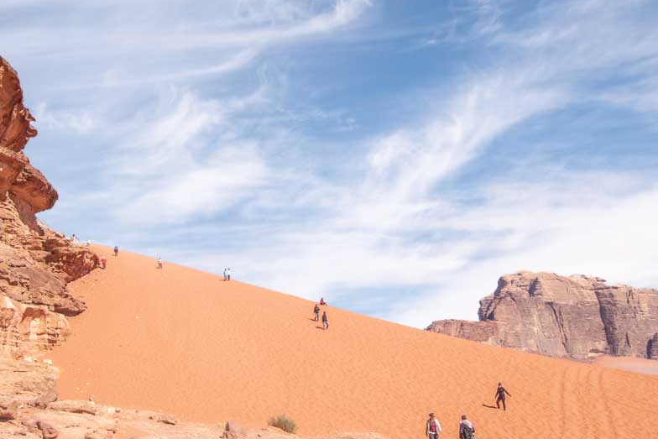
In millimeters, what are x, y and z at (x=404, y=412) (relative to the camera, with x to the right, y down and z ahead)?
(2359, 6069, 18739)

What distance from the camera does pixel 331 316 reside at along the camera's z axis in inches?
1204

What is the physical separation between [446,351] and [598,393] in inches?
257

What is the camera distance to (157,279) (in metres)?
29.5

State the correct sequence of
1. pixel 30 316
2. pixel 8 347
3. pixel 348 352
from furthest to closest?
pixel 348 352 > pixel 30 316 > pixel 8 347

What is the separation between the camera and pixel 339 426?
16898mm

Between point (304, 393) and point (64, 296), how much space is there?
8587 millimetres

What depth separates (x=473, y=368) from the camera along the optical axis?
78.4ft

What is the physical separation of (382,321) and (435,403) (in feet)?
38.4

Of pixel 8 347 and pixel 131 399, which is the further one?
pixel 131 399

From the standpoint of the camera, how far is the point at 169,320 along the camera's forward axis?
2358 centimetres

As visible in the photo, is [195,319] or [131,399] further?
[195,319]

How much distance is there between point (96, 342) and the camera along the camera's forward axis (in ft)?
63.2

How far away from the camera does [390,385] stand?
21.1 metres

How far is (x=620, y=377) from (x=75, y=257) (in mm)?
21552

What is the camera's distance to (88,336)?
1945 cm

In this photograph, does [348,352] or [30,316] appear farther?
[348,352]

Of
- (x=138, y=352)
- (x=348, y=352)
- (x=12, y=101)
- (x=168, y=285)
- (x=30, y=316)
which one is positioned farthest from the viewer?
(x=168, y=285)

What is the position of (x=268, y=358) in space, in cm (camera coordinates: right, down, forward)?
(-228, 520, 2208)

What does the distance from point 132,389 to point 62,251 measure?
6.49m

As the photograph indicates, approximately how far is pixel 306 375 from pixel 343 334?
616 cm

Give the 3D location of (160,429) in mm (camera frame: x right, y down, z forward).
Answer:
(-3341, 4157, 11731)

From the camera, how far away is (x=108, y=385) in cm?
1674
